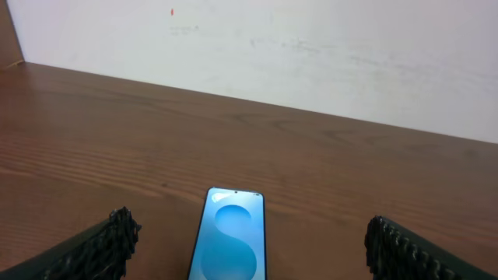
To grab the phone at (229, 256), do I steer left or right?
left
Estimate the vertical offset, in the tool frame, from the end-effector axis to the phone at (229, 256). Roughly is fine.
down 14 cm
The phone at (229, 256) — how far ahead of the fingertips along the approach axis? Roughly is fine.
10 cm
